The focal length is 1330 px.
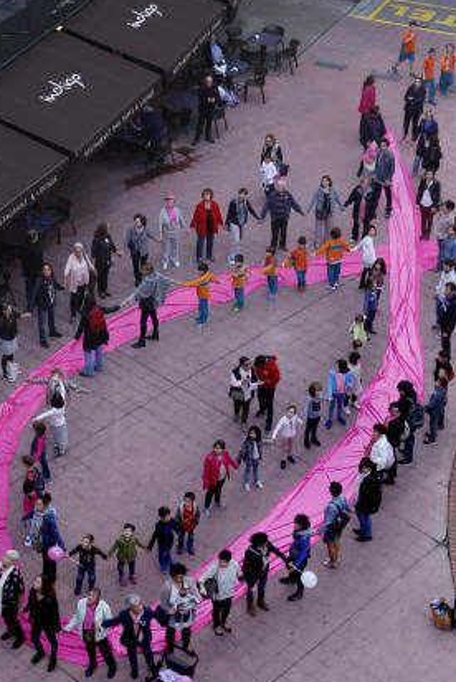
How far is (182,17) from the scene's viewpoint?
28.4 meters

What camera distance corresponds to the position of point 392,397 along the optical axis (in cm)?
2006

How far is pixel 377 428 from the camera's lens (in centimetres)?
1773

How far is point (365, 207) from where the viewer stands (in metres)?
24.3

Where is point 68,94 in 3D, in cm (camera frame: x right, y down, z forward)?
(-295, -455, 2487)

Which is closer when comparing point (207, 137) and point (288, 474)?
point (288, 474)

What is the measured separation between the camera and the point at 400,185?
2544 cm

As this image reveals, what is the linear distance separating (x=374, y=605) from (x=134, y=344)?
6646mm

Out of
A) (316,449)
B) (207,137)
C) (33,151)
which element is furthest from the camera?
(207,137)

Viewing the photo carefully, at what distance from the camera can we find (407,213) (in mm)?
24855

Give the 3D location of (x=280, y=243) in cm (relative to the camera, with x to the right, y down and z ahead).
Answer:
(94, -176, 2418)

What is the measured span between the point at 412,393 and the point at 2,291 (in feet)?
23.9

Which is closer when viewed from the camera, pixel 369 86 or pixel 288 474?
pixel 288 474

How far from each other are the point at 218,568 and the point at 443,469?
4.89 meters

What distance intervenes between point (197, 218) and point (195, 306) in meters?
1.60

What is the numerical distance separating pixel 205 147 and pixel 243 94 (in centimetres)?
264

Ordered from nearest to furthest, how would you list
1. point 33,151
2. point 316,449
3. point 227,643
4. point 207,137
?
1. point 227,643
2. point 316,449
3. point 33,151
4. point 207,137

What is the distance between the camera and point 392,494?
61.3 feet

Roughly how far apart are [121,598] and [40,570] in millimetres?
1198

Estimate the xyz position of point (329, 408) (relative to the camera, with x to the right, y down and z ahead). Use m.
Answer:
(1.51, 1.01, 19.75)

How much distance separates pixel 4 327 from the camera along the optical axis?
2003 cm

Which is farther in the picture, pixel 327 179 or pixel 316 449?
pixel 327 179

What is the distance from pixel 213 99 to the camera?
2728cm
